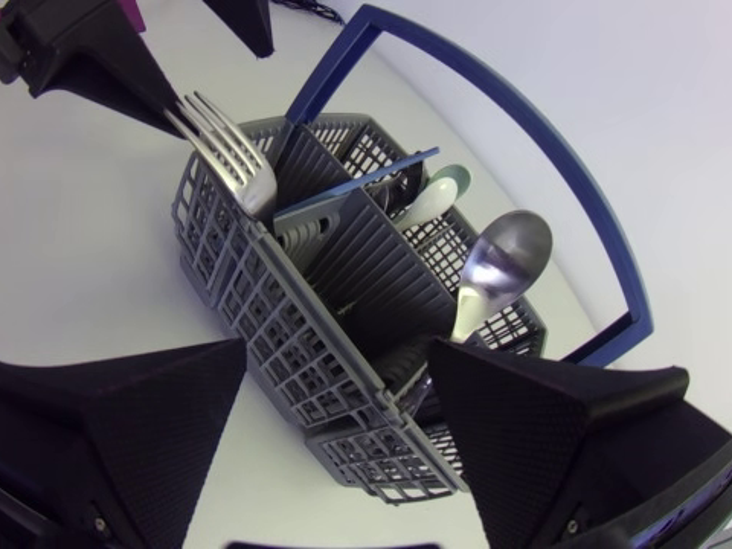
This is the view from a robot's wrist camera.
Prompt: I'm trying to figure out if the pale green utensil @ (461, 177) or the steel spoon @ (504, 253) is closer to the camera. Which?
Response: The steel spoon.

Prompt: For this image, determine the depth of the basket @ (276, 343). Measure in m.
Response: 0.18 meters.

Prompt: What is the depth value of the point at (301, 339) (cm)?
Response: 16 centimeters.

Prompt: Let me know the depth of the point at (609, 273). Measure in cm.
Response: 56 centimeters.

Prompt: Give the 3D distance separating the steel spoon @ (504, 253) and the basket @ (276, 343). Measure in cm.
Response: 13 centimeters.

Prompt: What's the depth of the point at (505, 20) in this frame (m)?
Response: 0.52 meters.

